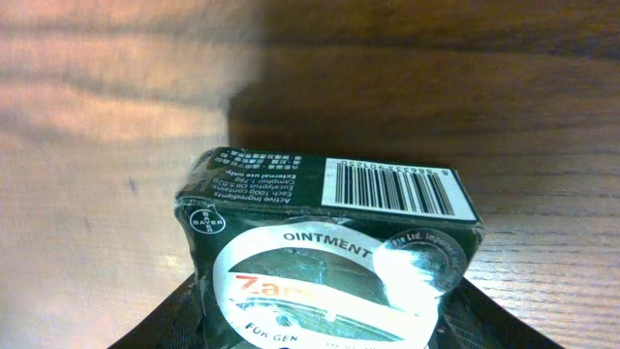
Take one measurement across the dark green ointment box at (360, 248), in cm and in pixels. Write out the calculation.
Physical span ≈ 5.5 cm
Endpoints: (190, 248), (477, 248)
Span in pixels = 477 − 190 = 287 px
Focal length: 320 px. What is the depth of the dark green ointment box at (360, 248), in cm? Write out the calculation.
Distance from the camera = focal length × physical span / span in pixels = 320 × 5.5 / 287 = 6.1 cm
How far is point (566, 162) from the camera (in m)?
0.07
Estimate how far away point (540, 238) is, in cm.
8.3
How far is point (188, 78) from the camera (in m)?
0.08
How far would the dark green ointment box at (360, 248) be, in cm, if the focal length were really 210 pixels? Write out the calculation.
Distance from the camera = focal length × physical span / span in pixels = 210 × 5.5 / 287 = 4.0 cm
